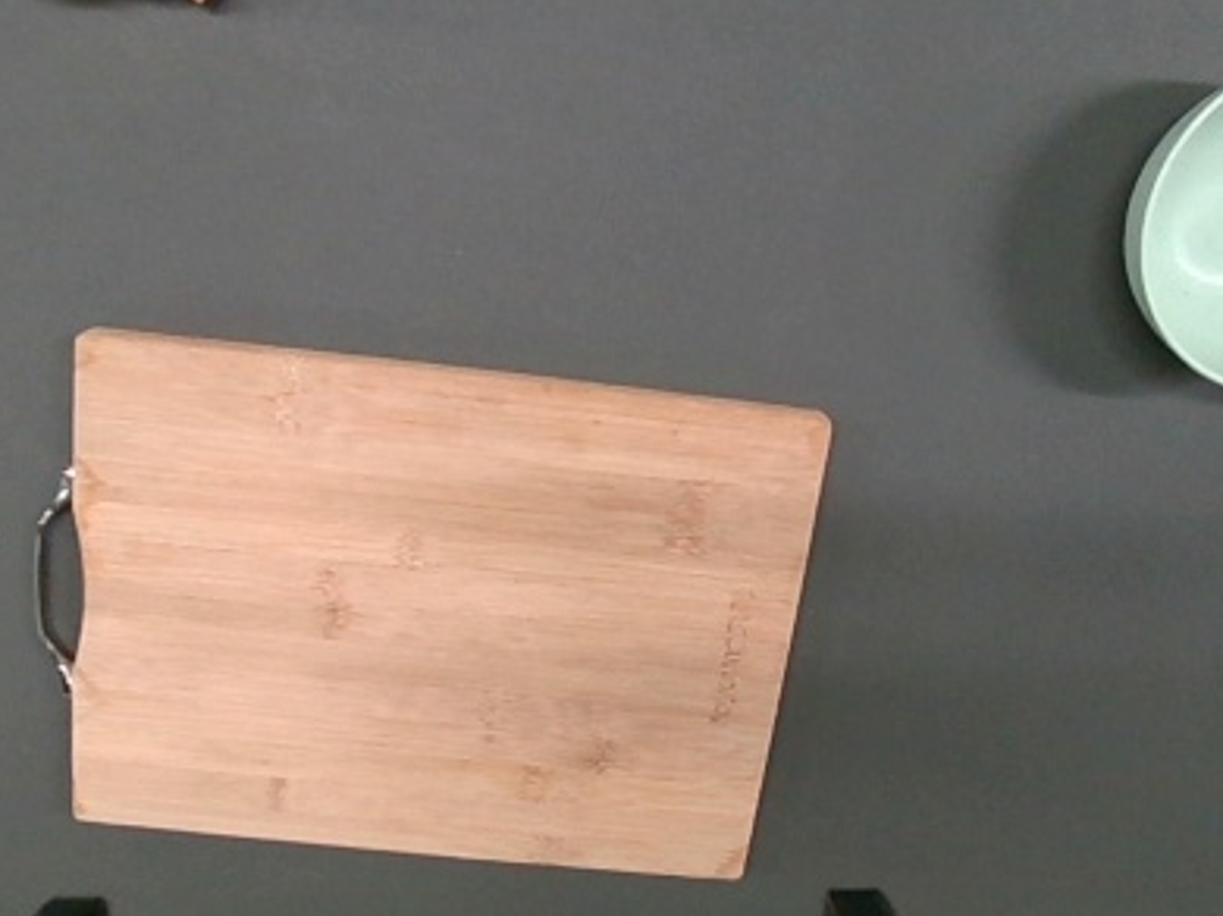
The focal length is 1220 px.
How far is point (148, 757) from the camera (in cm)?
58.0
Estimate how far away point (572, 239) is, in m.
0.524
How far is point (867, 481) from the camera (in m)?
0.559
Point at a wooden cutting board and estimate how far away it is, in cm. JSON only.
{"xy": [424, 610], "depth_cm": 56.1}
